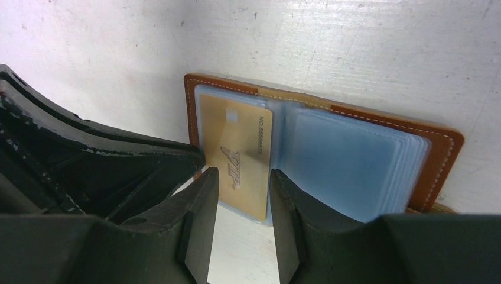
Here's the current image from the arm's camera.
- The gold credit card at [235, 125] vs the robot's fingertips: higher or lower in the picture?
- Higher.
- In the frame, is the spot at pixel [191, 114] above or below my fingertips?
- Above.
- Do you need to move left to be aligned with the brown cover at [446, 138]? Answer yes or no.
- No
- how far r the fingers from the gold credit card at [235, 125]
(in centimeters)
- About 3.2 cm.
